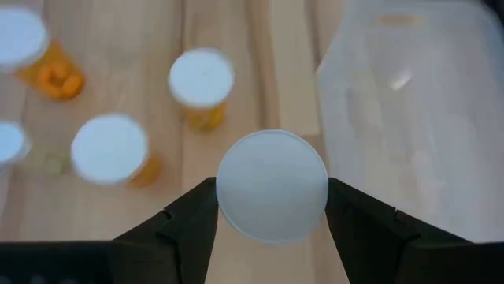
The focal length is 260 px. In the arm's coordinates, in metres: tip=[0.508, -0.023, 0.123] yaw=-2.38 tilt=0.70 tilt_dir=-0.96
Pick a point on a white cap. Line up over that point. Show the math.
White cap: at (272, 174)
Spot straight below the gripper: (274, 187)
Gap right in the image ~ -0.002 m
Gap up in the image ~ 0.003 m
Image right, in the arm's axes = (cos(yaw), sin(yaw)) = (cos(-2.38), sin(-2.38)) = (-0.724, -0.690)
Image up, in the arm's axes = (-sin(yaw), cos(yaw)) = (0.690, -0.724)
Move = gap right * image right + gap up * image up = -0.002 * (-0.724, -0.690) + 0.003 * (0.690, -0.724) = (0.004, -0.001) m
New position = tip + move = (0.508, -0.023) + (0.004, -0.001) = (0.512, -0.024) m
Length of the move = sqrt(0.004**2 + (-0.001)**2) = 0.004 m
Lined up already (within 0.02 m)? 0.004 < 0.02, so yes
